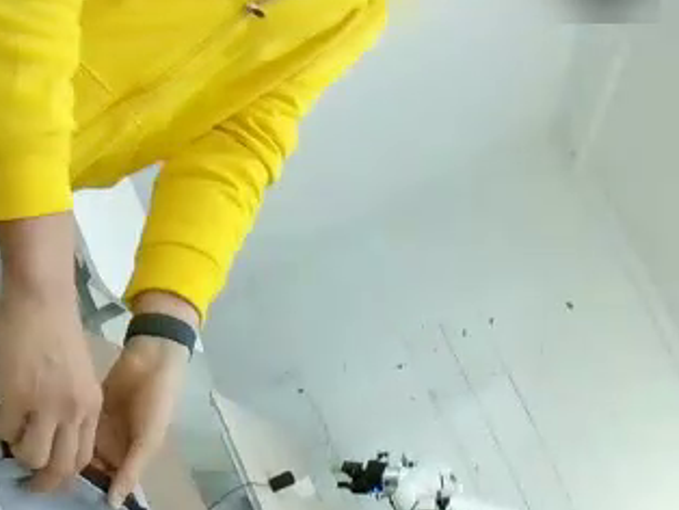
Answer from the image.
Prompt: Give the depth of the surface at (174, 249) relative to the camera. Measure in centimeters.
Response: About 74.5 cm from the camera.

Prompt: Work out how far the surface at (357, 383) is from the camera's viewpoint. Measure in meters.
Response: 3.692 m or so.

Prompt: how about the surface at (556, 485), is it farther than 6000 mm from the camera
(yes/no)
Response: no

